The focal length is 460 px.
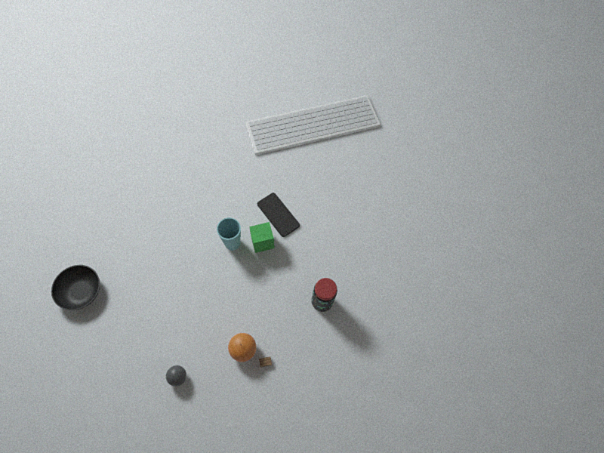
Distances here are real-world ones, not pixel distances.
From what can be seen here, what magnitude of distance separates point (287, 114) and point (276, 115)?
0.118ft

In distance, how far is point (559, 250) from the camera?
55.62 inches

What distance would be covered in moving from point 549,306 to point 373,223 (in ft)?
1.823

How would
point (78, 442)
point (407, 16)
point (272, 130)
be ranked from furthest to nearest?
point (407, 16) > point (272, 130) > point (78, 442)

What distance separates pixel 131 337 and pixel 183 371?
0.610 ft

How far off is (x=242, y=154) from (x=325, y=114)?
0.313m

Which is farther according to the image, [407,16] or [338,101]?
[407,16]

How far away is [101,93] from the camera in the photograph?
158.1 cm

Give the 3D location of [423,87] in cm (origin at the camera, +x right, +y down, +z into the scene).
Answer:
(43.0, -49.4, 164.6)

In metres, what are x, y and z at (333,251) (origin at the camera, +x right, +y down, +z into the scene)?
(0.093, 0.075, 1.382)

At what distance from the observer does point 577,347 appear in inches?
51.01

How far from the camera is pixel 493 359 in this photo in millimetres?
1274

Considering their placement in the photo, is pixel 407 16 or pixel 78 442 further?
pixel 407 16

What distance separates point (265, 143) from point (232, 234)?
334 mm

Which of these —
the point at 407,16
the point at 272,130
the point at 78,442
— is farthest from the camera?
the point at 407,16

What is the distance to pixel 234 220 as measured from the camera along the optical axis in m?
1.297

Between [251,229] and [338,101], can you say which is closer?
[251,229]

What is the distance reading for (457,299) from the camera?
52.68 inches

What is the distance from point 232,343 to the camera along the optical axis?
3.951 feet

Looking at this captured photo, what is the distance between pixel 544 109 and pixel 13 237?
5.822ft

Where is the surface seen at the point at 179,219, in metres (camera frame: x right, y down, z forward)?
(-0.371, -0.022, 1.405)

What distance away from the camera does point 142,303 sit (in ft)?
4.260

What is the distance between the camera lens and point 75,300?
4.231 ft
